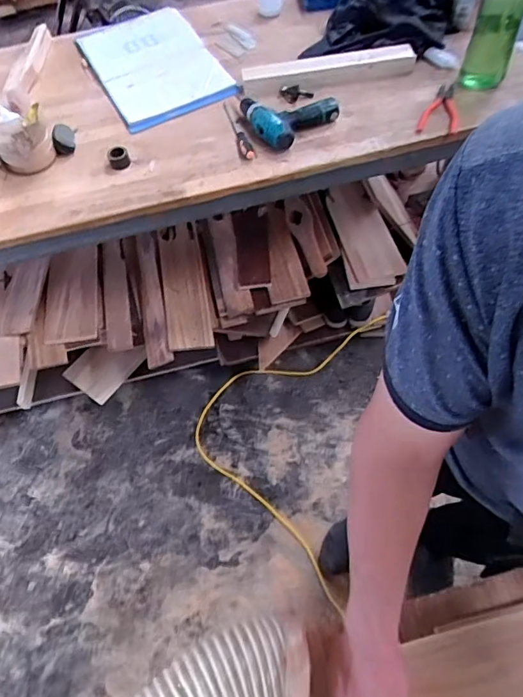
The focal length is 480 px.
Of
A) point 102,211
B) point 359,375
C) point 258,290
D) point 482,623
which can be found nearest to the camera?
point 482,623

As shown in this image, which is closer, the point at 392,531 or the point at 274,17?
the point at 392,531

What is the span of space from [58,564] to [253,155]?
49.21 inches

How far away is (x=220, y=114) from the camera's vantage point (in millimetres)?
1162

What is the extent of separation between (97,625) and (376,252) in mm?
1292

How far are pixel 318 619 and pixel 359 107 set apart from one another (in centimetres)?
132.4

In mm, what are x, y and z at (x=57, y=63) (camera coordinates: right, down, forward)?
(-535, -747, 1246)

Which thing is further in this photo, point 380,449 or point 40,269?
point 40,269

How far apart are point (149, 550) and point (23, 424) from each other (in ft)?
2.052

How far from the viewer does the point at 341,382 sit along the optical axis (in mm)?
1622

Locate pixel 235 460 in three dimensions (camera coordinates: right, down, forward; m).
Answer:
(-0.082, 0.355, 1.513)

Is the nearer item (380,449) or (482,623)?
(380,449)

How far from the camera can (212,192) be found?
41.24 inches

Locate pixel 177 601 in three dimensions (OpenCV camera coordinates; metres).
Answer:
(-0.235, 0.706, 1.327)

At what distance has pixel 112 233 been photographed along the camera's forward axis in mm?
1073

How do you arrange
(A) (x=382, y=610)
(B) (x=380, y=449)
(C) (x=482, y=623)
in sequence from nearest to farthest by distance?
(B) (x=380, y=449) < (A) (x=382, y=610) < (C) (x=482, y=623)

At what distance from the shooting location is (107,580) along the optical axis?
1369mm

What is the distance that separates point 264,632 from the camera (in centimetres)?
54.2

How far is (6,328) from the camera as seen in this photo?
130.5 centimetres

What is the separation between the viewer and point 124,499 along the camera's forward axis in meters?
1.481

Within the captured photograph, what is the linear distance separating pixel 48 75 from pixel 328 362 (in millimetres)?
1161

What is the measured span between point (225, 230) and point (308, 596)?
3.535 feet

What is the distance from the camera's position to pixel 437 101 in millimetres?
1155
